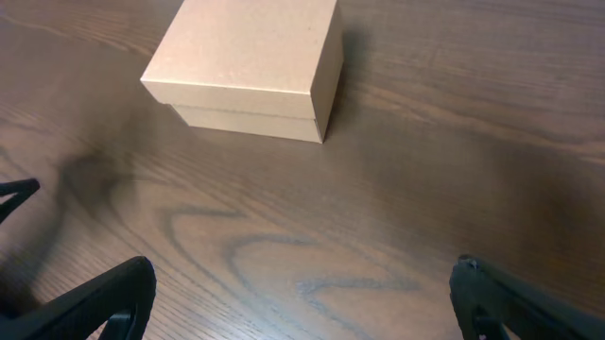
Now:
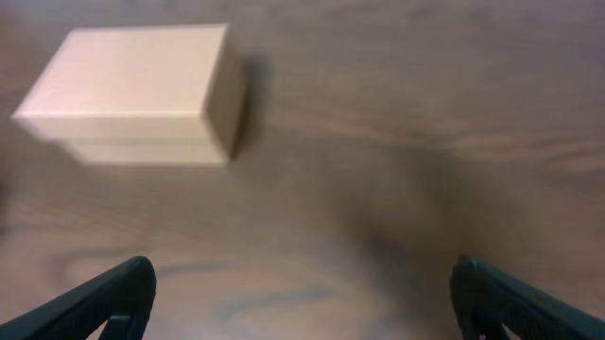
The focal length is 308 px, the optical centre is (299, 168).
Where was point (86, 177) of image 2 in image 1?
[189, 138]
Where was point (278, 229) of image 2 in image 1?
[366, 214]
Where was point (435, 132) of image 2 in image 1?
[560, 133]
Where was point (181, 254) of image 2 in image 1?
[270, 224]
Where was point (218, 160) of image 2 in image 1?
[313, 138]
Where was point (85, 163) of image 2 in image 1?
[189, 125]
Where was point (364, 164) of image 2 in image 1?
[466, 160]
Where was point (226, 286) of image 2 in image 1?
[310, 262]
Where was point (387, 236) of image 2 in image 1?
[483, 242]
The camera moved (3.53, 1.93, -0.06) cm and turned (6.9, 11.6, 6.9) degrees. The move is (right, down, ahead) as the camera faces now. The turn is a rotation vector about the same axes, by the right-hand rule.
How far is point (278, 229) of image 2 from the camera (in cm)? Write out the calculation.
In image 1: (366, 214)
Lens distortion: small
Without the rotation = (366, 214) rotated by (-6.9, -11.6, -6.9) degrees = (311, 246)
Shift in x = 311 − 278 = 33 px
Pixels from centre = 311 − 299 = 12 px
Depth = (focal length × move right − pixels from centre × move ahead) ÷ shift = (308 × 3.53 − 12 × (-0.06)) ÷ 33 = (1087.24 − (-0.72)) ÷ 33 = 1087.96 ÷ 33 = 33.0 cm
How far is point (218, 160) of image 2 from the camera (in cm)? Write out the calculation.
In image 1: (313, 138)
Lens distortion: small
Without the rotation = (313, 138) rotated by (-6.9, -11.6, -6.9) degrees = (249, 177)
Shift in x = 249 − 218 = 31 px
Pixels from centre = 249 − 299 = -50 px
Depth = (focal length × move right − pixels from centre × move ahead) ÷ shift = (308 × 3.53 − (-50) × (-0.06)) ÷ 31 = (1087.24 − 3) ÷ 31 = 1084.24 ÷ 31 = 35.0 cm
